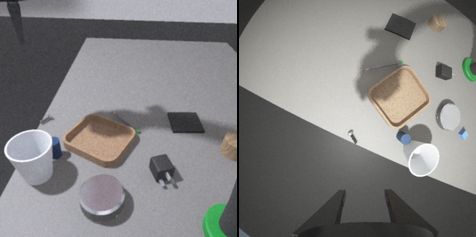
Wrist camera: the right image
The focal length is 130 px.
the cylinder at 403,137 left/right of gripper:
Right.
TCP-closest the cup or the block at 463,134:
The cup.
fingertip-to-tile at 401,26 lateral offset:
11.4 centimetres right.
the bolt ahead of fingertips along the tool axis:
22.4 centimetres.
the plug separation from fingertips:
36.9 centimetres.
